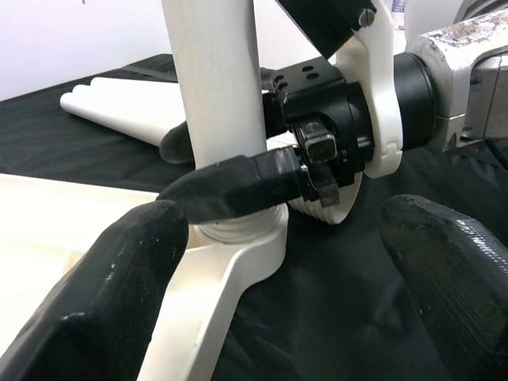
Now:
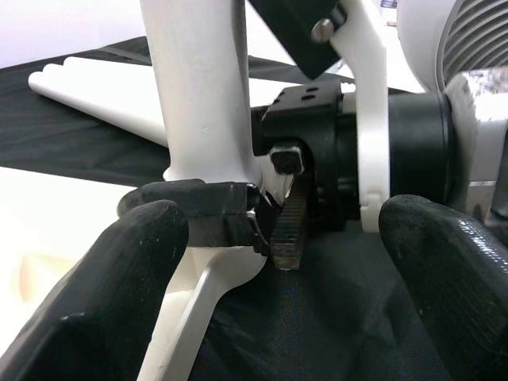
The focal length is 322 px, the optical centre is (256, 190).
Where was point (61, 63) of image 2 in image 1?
[88, 84]
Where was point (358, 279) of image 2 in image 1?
[369, 275]
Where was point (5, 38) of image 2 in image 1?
[38, 64]
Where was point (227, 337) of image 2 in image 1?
[248, 329]
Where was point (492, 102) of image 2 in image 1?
moved
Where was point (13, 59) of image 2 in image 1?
[45, 82]
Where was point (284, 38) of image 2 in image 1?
moved
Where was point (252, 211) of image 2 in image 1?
moved
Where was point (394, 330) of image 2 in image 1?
[403, 321]
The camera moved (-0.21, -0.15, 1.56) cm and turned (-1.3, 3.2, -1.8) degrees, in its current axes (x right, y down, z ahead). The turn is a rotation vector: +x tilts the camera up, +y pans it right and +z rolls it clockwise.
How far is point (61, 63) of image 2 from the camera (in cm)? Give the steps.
In image 1: (88, 84)
Lens distortion: small
Without the rotation = (88, 84) rotated by (1.3, -3.2, 1.8) degrees = (67, 67)
Disparity in x = 67 - 61 = 6 px, too small to triangulate
Depth ≈ 47.2 cm
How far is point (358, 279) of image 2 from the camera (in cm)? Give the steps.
In image 1: (369, 275)
Lens distortion: small
Without the rotation = (369, 275) rotated by (1.3, -3.2, 1.8) degrees = (346, 269)
Disparity in x = 346 - 358 = -12 px
Pixels from centre = 346 - 256 = 90 px
Depth = (focal length × move right - pixels from centre × move ahead) / disparity = (322 × (-0.21) - 90 × 1.56) / (-12) = (-67.62 - 140.4) / (-12) = -208.02 / (-12) = 17.3 cm
